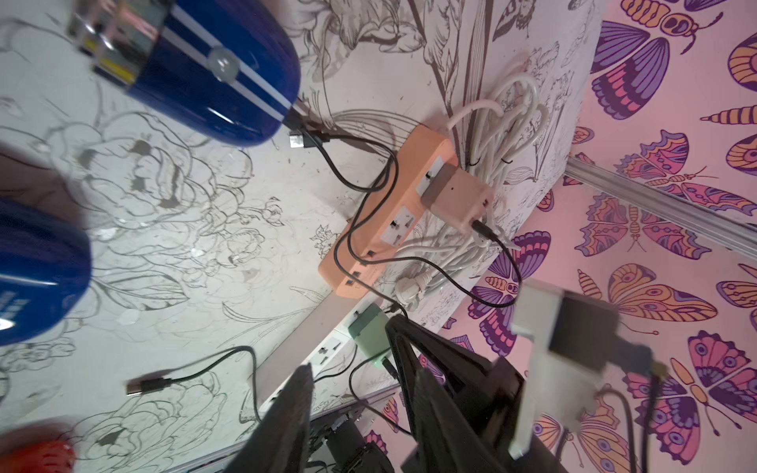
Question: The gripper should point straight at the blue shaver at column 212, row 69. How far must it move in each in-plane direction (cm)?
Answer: left: 5.6 centimeters / up: 9.4 centimeters

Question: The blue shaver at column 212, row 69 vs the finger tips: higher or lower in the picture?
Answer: higher

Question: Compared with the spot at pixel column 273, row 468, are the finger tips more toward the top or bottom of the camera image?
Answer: top

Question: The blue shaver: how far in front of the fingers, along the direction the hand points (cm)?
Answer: 4.9 centimeters

